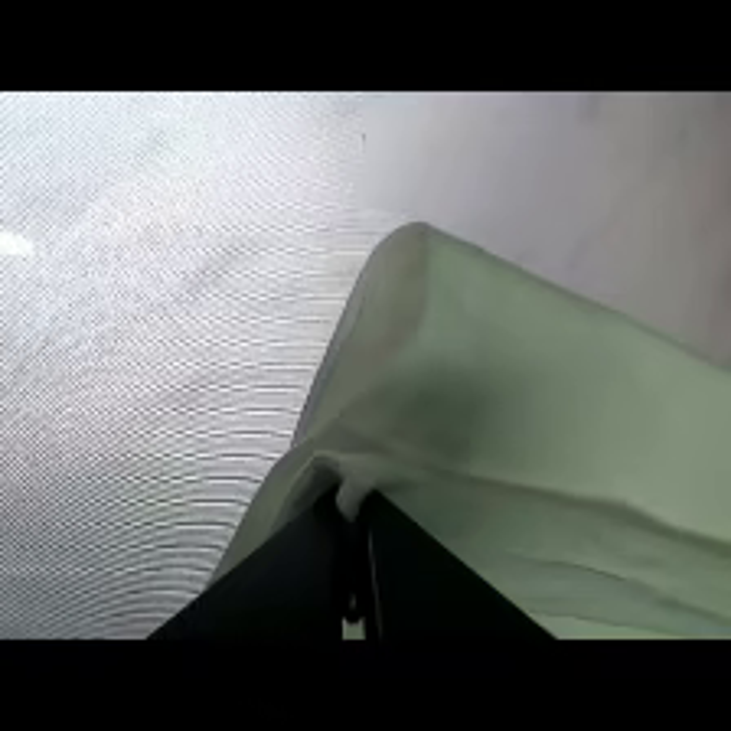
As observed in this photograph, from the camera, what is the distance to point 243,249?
207 mm

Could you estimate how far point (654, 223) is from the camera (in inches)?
10.30

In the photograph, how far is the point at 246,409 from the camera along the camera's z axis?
0.736 ft

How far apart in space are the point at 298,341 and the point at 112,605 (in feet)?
0.311

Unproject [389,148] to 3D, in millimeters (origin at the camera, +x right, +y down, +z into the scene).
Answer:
(14, -63, 215)

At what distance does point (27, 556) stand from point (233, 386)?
7.2 centimetres

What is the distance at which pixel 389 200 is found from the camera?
0.220 m

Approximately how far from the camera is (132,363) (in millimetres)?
206

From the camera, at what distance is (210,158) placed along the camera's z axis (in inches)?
7.72

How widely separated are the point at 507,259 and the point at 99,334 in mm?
123

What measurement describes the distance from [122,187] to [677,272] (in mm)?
190

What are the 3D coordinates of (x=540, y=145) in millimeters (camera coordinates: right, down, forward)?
(60, -70, 234)

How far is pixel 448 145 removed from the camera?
0.221 metres

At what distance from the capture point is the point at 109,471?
0.700 feet

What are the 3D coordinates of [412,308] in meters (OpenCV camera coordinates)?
(0.022, -0.021, 0.233)

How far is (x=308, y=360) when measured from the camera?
0.743 feet

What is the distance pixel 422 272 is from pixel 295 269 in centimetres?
4.0

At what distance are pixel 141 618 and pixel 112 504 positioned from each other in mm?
41
